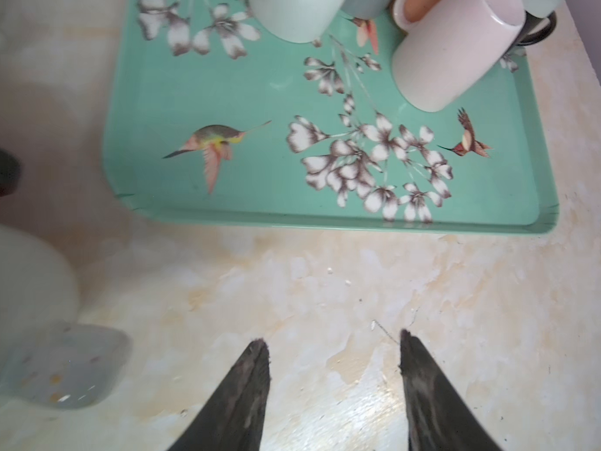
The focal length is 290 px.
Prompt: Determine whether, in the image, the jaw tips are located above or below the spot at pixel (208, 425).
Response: The jaw tips appear above the spot at pixel (208, 425) in the image.

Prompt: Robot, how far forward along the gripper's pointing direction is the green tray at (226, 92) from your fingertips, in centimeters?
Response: The green tray at (226, 92) is 18.5 cm ahead.

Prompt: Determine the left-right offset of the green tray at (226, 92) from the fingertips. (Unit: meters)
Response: 0.085 m to the left, more or less.

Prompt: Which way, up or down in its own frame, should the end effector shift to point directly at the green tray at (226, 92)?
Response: The gripper should go up.

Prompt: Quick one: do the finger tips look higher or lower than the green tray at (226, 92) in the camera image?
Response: In the camera image, the finger tips appear lower than the green tray at (226, 92).

